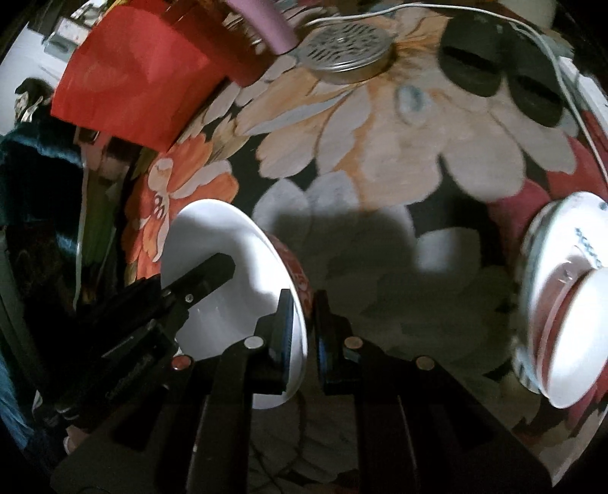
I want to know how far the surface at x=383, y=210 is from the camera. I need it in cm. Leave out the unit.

22.7

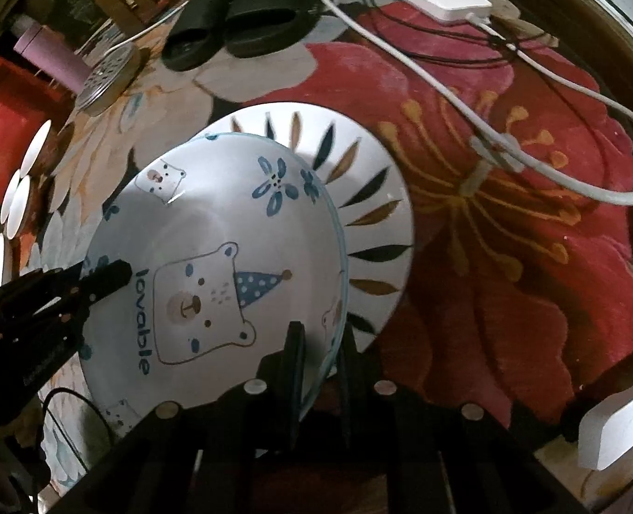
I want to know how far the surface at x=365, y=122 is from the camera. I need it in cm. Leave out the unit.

20.4

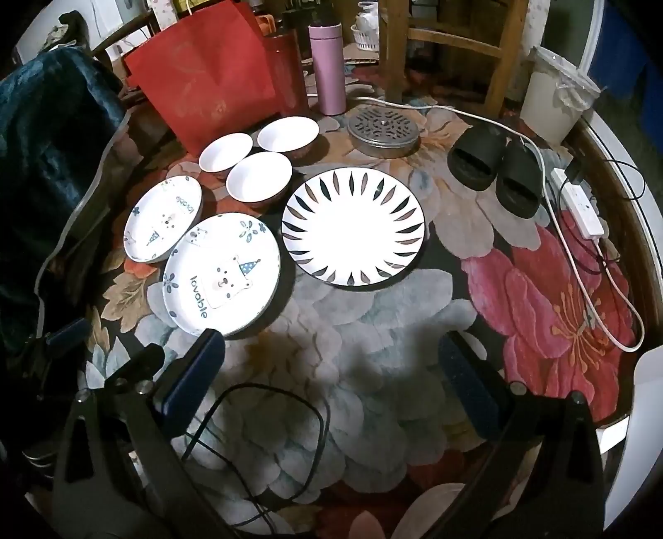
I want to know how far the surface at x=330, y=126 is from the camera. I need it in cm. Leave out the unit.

49.1

